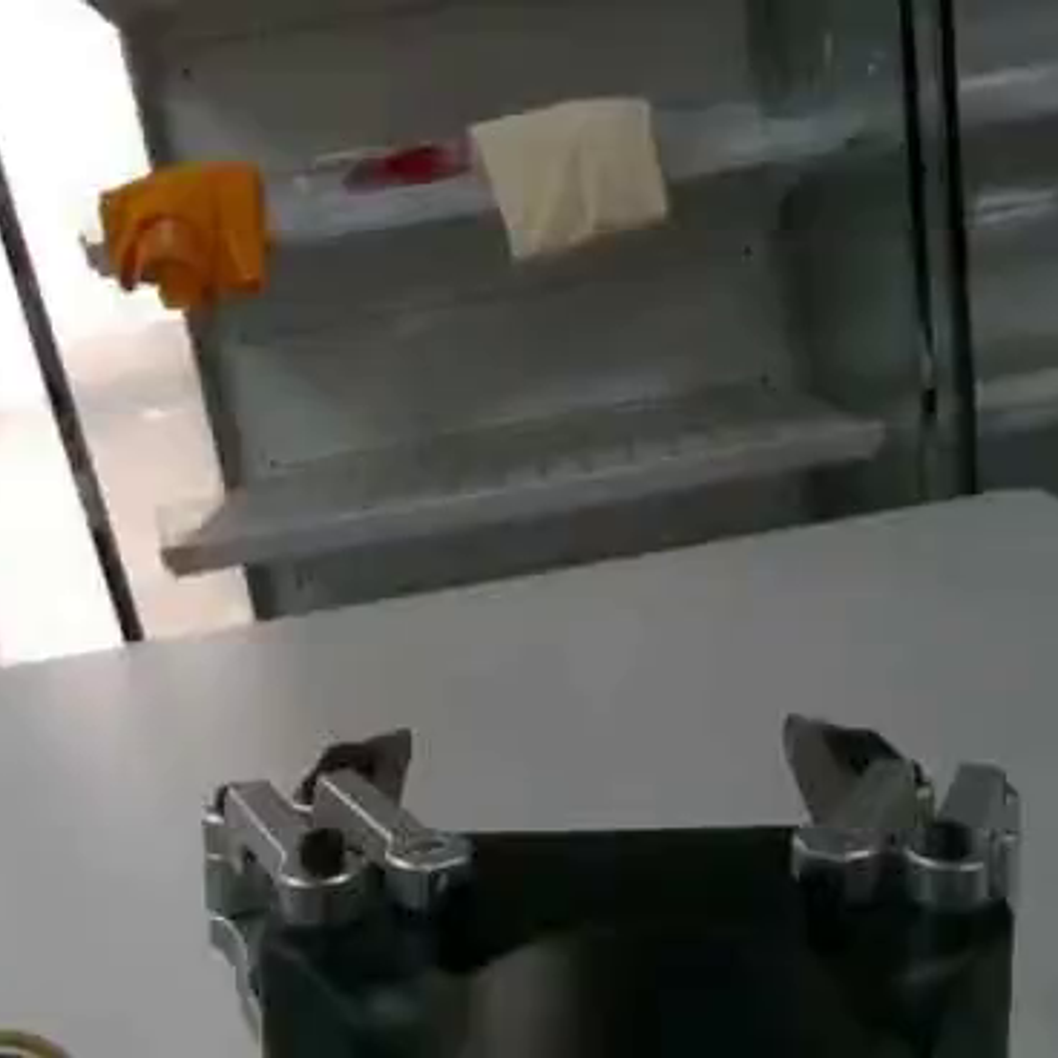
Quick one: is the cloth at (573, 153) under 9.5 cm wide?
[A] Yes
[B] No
[B]
